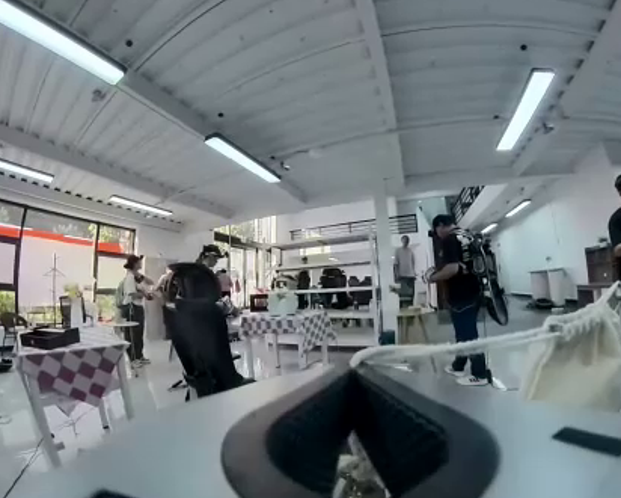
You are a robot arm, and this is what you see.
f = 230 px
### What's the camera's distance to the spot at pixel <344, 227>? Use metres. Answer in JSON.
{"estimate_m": 5.18}

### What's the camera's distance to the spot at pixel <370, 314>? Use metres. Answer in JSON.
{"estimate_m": 3.17}

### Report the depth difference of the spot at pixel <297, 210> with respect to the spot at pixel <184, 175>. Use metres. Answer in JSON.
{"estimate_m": 1.22}

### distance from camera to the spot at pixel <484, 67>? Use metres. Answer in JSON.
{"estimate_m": 1.36}

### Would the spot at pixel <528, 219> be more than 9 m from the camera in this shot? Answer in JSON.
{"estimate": false}

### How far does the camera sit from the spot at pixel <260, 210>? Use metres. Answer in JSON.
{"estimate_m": 4.78}

